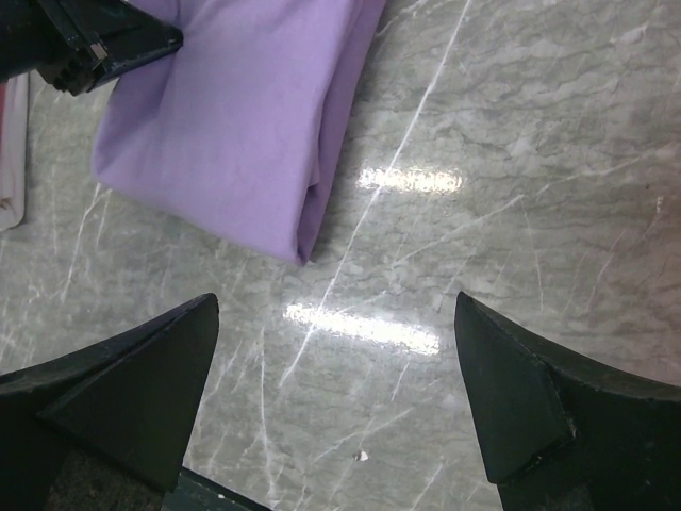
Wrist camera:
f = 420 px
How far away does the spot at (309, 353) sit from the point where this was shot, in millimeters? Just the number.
316
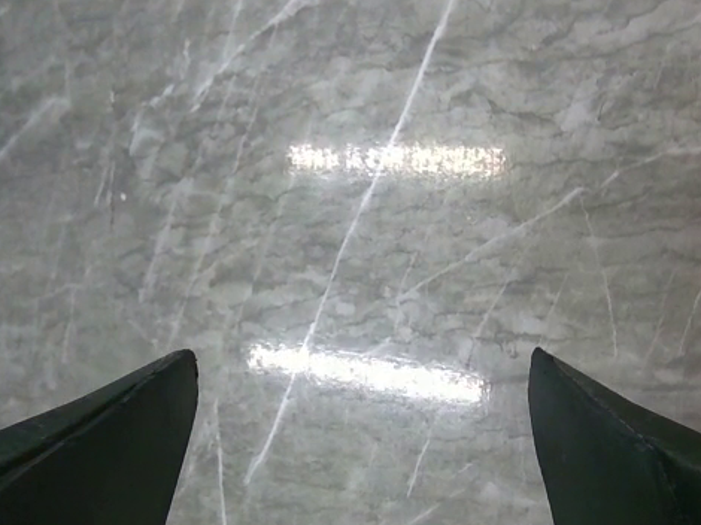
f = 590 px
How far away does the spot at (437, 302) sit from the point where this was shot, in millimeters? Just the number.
261
